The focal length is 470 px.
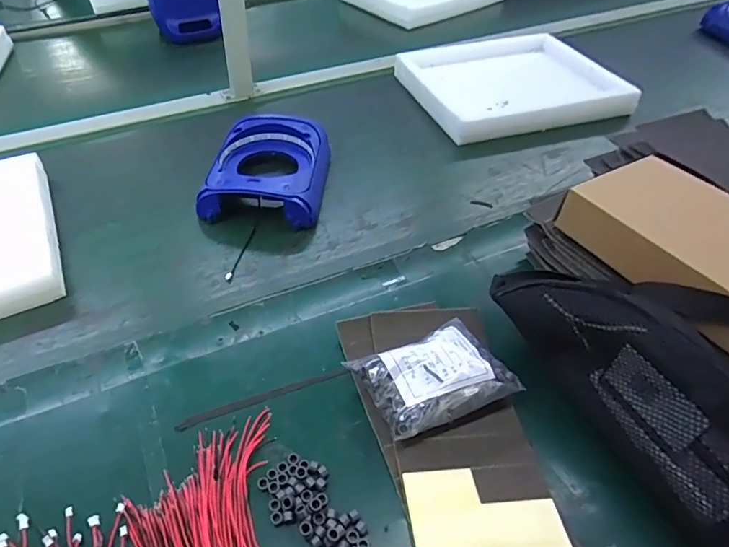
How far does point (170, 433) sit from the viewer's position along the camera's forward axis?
17.23 inches

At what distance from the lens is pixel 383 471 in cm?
42.9

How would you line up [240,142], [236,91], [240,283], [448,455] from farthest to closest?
[236,91]
[240,142]
[240,283]
[448,455]

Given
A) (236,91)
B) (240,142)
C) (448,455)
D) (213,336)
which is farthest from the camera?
(236,91)

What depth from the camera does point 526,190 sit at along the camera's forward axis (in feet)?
2.42

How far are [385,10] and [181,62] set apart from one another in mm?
520

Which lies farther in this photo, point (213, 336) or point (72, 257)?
point (72, 257)

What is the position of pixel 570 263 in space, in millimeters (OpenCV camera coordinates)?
(233, -12, 582)

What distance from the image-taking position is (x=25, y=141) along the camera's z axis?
77.3cm

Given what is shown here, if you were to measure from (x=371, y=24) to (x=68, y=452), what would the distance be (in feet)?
3.94

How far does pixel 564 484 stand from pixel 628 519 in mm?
49

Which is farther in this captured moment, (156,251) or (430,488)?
(156,251)

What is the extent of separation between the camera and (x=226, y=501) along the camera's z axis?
0.40 m

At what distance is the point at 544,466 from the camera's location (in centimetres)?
44.4

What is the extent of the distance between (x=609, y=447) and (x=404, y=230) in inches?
13.58

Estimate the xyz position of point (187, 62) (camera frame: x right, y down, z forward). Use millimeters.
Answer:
(-438, -516, 1113)

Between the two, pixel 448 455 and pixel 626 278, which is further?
pixel 626 278

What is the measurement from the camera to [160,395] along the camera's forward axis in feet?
1.52

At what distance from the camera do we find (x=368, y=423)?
0.46 m

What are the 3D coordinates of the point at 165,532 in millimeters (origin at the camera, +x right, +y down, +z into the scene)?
(-165, 214, 371)

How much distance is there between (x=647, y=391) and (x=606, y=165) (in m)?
0.35

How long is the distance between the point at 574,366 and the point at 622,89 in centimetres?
63.1

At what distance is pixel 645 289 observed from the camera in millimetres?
485
